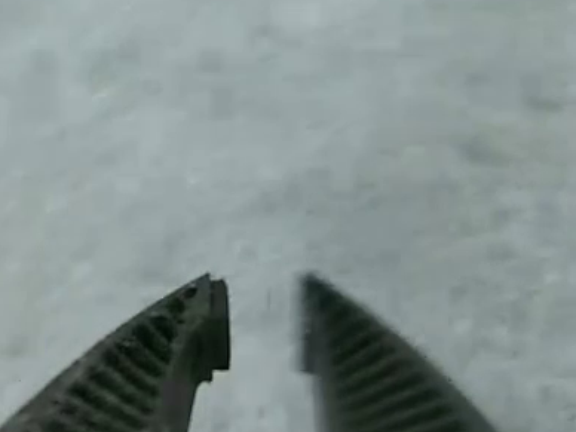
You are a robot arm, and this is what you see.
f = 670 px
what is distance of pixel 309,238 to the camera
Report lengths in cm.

20.4

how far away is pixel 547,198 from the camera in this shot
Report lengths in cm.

22.2

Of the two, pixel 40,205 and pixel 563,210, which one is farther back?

pixel 563,210

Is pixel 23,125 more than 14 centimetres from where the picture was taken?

yes

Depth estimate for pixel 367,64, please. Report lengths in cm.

21.4

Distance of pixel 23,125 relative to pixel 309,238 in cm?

8.9

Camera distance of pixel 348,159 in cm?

20.9

